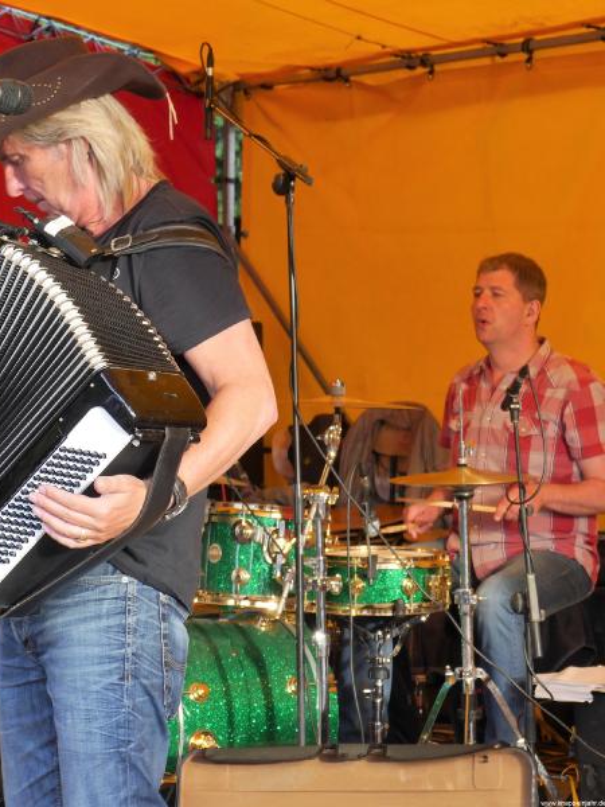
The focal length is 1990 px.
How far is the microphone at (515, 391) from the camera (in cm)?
485.0
